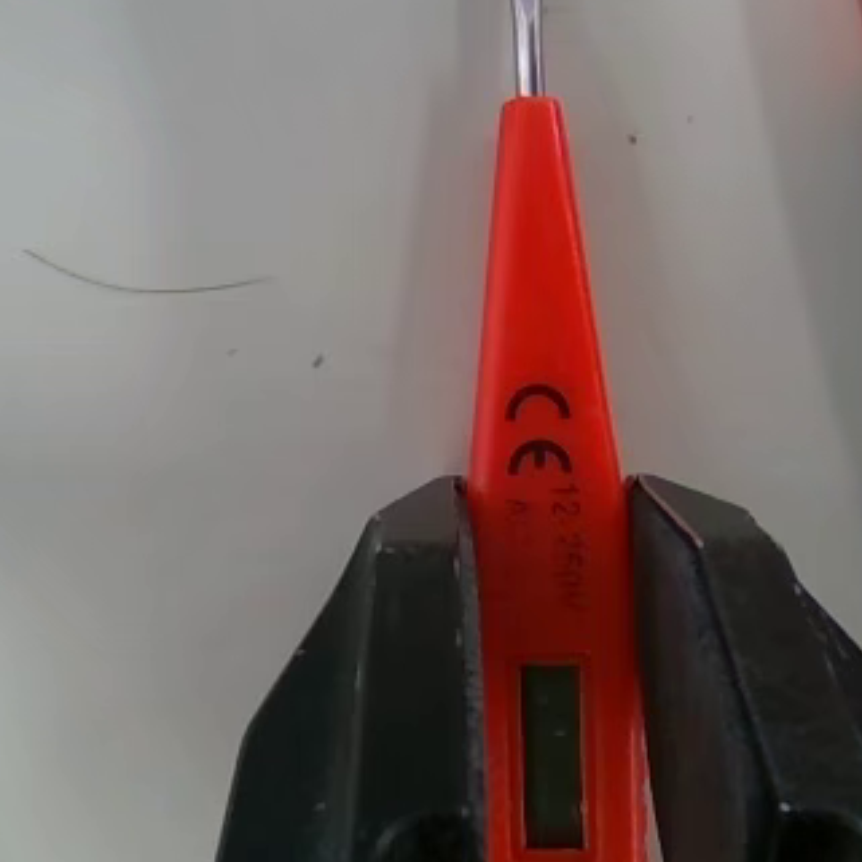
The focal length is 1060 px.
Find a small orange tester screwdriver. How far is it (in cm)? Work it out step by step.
Position in the image: (549, 508)
Opposite edges: (468, 489), (623, 486)
Size in the image = √((623 - 468)² + (489 - 486)²) = 155 px
Physical size ≈ 1.4 cm
Depth = focal length · physical size / size in the image = 1060 · 1.4 / 155 = 9.6 cm
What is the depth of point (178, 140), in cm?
9.9
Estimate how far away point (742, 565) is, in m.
0.080
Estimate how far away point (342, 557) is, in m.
0.100
